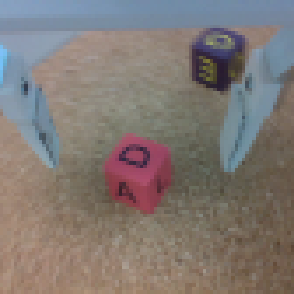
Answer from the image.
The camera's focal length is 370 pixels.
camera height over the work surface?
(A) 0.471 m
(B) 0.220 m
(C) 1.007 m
(B) 0.220 m

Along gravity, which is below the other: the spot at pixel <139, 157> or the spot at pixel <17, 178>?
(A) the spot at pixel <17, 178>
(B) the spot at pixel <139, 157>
(A) the spot at pixel <17, 178>

